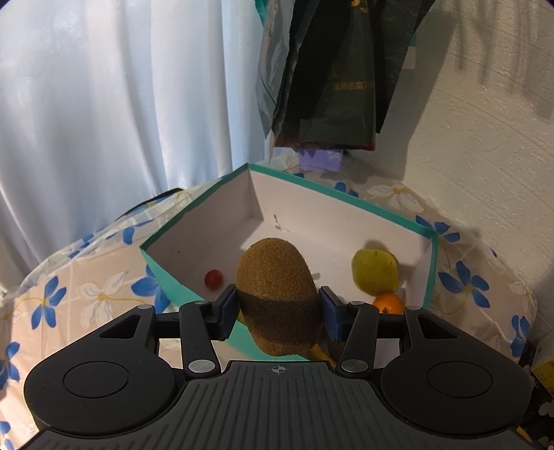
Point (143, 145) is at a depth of 43.2 cm.
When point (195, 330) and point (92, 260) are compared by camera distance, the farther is point (92, 260).
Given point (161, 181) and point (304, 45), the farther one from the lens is point (161, 181).
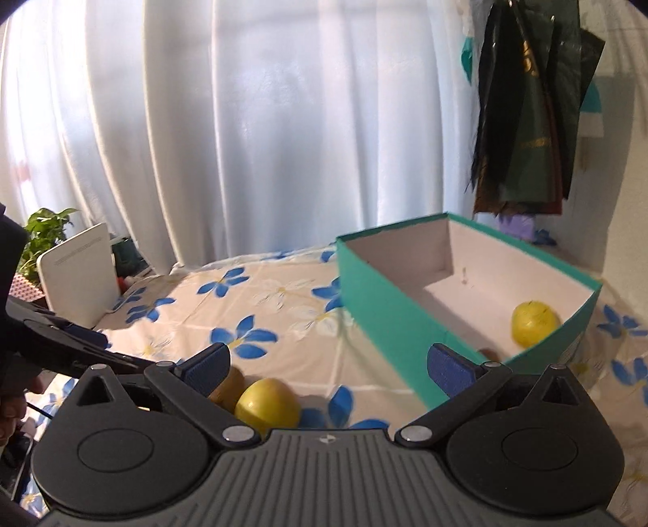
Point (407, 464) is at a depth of 4.7 cm.
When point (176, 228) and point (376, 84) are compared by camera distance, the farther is point (176, 228).
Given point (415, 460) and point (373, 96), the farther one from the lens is point (373, 96).
